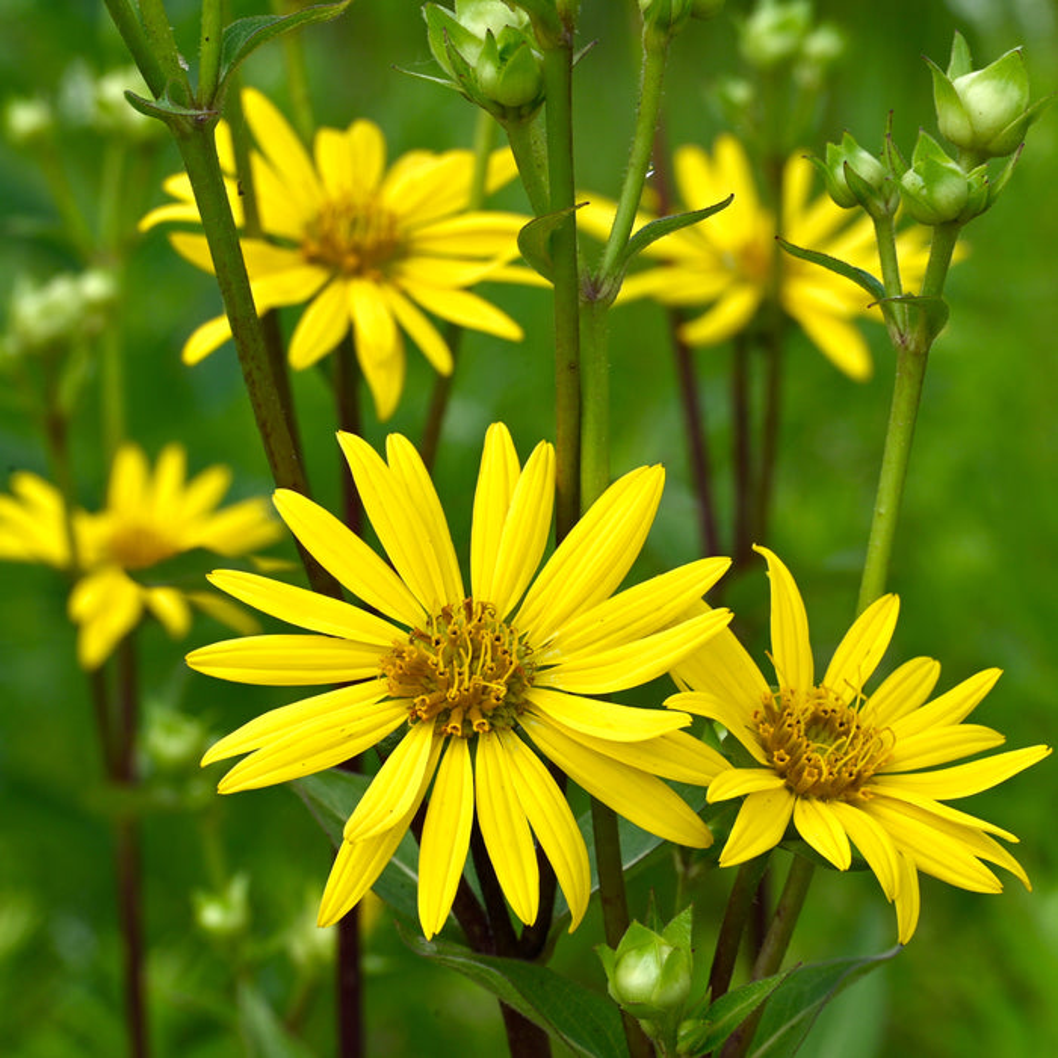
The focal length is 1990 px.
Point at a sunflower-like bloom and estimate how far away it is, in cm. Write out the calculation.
Position in the image: (473, 674)
Edges: (192, 656), (723, 761)
Size in pixels = √((723 − 192)² + (761 − 656)²) = 541 px
Actual size ≈ 6.3 cm
Depth = focal length × actual size ÷ size in pixels = 1990 × 6.3 ÷ 541 = 23.2 cm
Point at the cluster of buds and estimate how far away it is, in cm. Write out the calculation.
Position in the image: (931, 167)
Edges: (844, 206), (1028, 88)
Size in pixels = √((1028 − 844)² + (206 − 88)²) = 219 px
Actual size ≈ 2.5 cm
Depth = focal length × actual size ÷ size in pixels = 1990 × 2.5 ÷ 219 = 22.7 cm
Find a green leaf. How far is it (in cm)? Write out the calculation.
Position in the image: (807, 1001)
Edges: (751, 1052), (898, 945)
Size in pixels = √((898 − 751)² + (1052 − 945)²) = 182 px
Actual size ≈ 2.2 cm
Depth = focal length × actual size ÷ size in pixels = 1990 × 2.2 ÷ 182 = 24.1 cm
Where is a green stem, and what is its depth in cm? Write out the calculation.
Position in the image: (563, 274)
Edges: (563, 43), (567, 532)
Size in pixels = √((567 − 563)² + (532 − 43)²) = 489 px
Actual size ≈ 5.5 cm
Depth = focal length × actual size ÷ size in pixels = 1990 × 5.5 ÷ 489 = 22.4 cm
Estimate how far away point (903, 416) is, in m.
0.231
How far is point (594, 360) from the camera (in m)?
0.230
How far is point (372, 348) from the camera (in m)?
0.303
